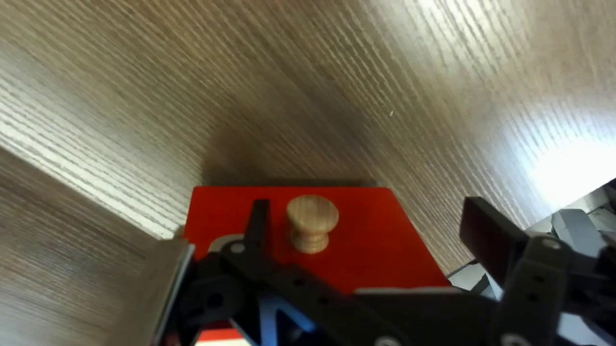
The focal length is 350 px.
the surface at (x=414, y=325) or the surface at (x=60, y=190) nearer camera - The surface at (x=414, y=325)
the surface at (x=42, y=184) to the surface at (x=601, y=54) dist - 31.9 cm
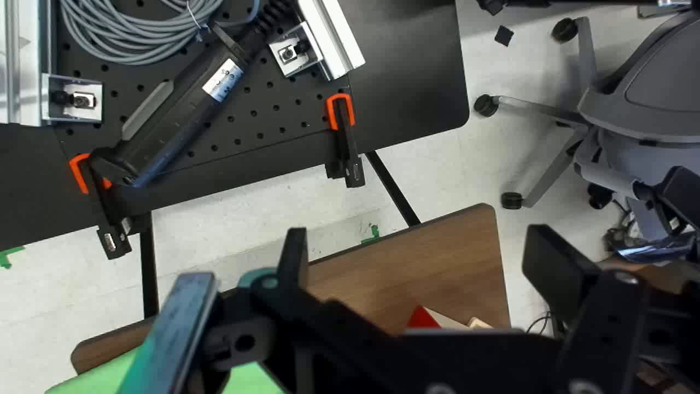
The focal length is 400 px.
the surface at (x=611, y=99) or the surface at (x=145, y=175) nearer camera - The surface at (x=145, y=175)
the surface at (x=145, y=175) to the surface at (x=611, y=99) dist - 108.0 cm
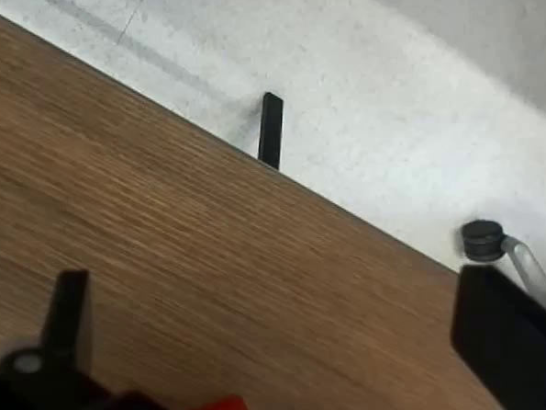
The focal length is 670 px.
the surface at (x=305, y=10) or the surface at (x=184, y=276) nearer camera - The surface at (x=184, y=276)
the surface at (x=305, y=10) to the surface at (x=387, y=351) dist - 82.4 cm
